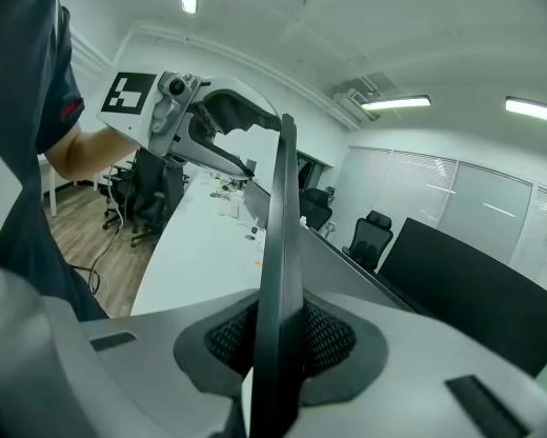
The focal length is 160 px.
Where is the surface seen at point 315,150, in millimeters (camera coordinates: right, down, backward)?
(868, -1449, -3092)

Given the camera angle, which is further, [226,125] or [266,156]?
[266,156]

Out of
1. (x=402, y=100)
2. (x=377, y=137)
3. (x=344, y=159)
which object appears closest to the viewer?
(x=402, y=100)

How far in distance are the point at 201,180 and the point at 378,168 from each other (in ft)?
9.61

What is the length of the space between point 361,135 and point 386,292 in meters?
3.54

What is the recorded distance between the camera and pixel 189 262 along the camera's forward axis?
0.58 m

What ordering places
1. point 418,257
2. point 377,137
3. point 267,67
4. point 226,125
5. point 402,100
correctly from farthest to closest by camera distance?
point 377,137 > point 267,67 > point 402,100 > point 418,257 > point 226,125

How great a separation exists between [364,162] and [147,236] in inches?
145.68

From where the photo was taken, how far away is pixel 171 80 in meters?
0.11

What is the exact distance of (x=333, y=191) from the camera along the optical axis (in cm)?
327.8

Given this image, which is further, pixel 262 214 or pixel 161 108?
pixel 262 214

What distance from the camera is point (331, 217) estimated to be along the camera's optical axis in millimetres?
3352

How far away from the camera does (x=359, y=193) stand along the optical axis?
280.5cm

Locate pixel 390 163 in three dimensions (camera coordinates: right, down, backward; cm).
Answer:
(204.9, -95.1, -227.6)

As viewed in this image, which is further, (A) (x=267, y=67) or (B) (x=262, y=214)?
(A) (x=267, y=67)

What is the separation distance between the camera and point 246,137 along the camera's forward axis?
2542 millimetres

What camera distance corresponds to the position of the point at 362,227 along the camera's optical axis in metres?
1.82

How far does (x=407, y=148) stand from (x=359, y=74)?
1.49 meters

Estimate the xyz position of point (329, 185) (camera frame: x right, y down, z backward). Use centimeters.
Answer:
(129.1, -75.6, -346.2)

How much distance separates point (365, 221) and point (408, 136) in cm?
183.1

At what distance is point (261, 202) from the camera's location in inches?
49.06

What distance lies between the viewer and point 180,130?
0.14 m

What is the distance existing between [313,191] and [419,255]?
1.60m
